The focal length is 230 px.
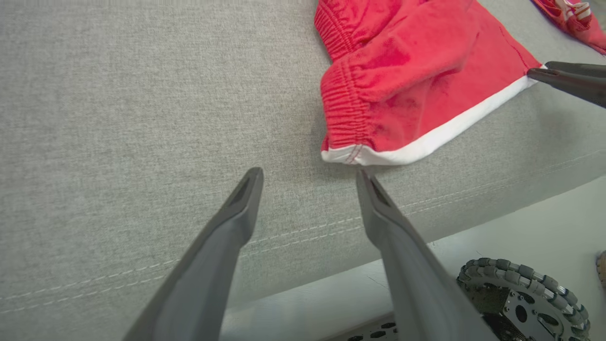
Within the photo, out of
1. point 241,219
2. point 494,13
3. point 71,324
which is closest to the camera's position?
point 241,219

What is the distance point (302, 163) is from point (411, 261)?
9.5cm

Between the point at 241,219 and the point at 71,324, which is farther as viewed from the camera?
the point at 71,324

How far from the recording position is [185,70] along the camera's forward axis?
145 mm

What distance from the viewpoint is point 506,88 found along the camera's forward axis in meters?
0.226

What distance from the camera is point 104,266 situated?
0.364 feet

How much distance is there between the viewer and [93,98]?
126 mm

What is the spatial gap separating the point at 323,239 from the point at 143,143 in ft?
0.394

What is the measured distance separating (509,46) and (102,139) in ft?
1.276

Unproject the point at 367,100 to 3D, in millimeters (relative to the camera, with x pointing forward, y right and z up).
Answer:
(116, 32, 31)

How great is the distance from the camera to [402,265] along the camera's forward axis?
67mm

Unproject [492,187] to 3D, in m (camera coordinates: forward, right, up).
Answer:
(0.204, 0.171, -0.022)

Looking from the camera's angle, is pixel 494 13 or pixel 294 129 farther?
pixel 494 13

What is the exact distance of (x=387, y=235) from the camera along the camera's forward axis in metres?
0.076

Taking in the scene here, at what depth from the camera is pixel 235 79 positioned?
0.152 metres

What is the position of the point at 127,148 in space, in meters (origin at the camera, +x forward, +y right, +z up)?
(0.124, -0.096, 0.008)

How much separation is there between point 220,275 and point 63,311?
10.9 cm

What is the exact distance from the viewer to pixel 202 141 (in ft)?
0.447

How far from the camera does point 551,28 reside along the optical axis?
34.2 centimetres

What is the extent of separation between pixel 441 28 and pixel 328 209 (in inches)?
5.65

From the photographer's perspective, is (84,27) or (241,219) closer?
(241,219)

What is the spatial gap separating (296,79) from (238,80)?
40 millimetres

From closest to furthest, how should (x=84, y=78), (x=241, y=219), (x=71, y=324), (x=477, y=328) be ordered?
(x=477, y=328)
(x=241, y=219)
(x=71, y=324)
(x=84, y=78)
